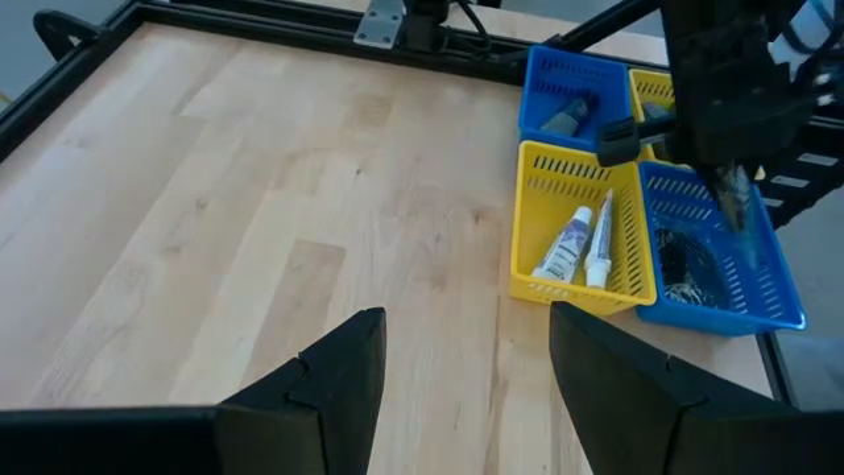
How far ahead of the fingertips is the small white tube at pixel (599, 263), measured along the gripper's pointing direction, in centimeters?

25.2 centimeters

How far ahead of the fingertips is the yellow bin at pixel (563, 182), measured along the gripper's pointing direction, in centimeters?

32.4 centimeters

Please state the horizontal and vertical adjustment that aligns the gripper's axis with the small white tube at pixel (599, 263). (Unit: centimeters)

right: 14.2 centimeters, then down: 9.1 centimeters

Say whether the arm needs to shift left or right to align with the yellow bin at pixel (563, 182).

right

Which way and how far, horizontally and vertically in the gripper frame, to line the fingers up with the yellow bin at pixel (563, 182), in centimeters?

right: 12.6 centimeters, then down: 3.4 centimeters

